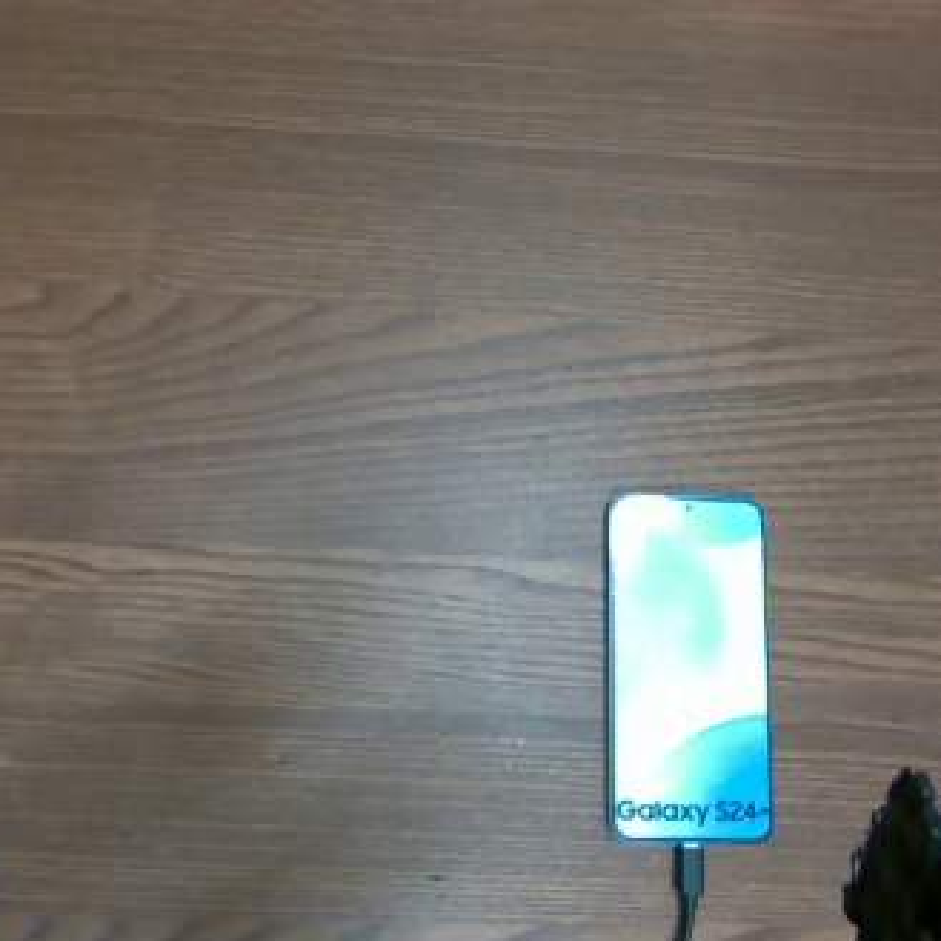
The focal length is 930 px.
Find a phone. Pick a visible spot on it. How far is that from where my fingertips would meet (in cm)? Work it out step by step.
Where the fingertips would meet: pixel (427, 844), depth ≈ 9.5 cm
Phone: pixel (685, 542), depth ≈ 44.1 cm
Ahead = object depth - fingertip depth = 44.1 - 9.5 = 34.6 cm
Right of the fingertips ≈ 11.8 cm
Down from the fingertips ≈ -2.1 cm
Distance = √(ahead² + right² + down²) = √(34.6² + 11.8² + (-2.1)²) = 36.6 cm
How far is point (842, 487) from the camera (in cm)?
46.1
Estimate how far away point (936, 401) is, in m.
0.473
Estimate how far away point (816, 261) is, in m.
0.481
